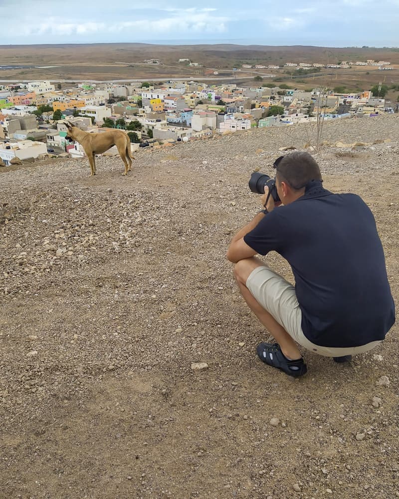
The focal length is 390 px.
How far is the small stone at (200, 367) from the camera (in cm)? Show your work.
Edge pixels: (190, 367), (208, 365)
Actual size ≈ 10.1 cm
Size in the image = sqrt((208 - 190)^2 + (367 - 365)^2) = 18 px
Depth = focal length * actual size / size in the image = 390 * 10.1 / 18 = 218.8 cm
